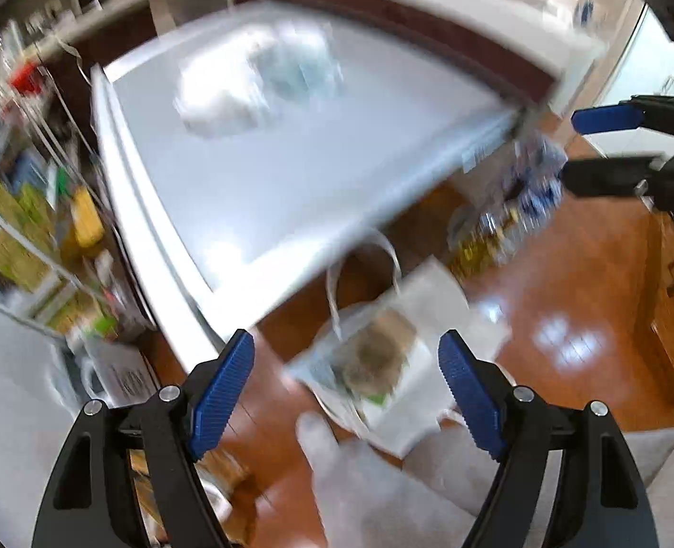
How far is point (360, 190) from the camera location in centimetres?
18.9

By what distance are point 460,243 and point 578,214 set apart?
2.914 ft

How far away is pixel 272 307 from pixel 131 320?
0.777 meters

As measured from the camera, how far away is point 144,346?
2.609 ft

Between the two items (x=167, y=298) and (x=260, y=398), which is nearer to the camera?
(x=167, y=298)

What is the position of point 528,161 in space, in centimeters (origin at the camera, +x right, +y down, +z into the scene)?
(68.8, -40.1, 82.8)

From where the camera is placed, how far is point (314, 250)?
16.4cm

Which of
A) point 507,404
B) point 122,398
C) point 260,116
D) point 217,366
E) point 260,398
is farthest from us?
point 260,398

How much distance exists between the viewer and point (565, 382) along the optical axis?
0.798 m

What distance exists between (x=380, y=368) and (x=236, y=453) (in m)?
0.542

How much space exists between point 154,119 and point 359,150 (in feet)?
0.716

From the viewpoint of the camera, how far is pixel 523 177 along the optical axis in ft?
2.594

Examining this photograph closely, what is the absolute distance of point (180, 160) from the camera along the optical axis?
20.1cm

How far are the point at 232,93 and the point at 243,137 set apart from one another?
0.129ft

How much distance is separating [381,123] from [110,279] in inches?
33.14

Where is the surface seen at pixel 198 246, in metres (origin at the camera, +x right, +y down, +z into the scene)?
(-0.088, -0.017, 0.170)

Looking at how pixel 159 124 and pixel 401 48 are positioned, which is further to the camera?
pixel 401 48

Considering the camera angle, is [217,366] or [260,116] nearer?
[217,366]

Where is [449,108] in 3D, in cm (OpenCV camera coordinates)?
(10.9, -16.1, 23.6)

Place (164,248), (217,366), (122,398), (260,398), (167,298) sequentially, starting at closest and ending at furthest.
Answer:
(217,366)
(167,298)
(164,248)
(122,398)
(260,398)

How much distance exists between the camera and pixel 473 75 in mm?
262

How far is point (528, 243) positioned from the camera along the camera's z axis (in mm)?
1009

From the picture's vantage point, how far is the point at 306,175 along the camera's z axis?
19.4 cm
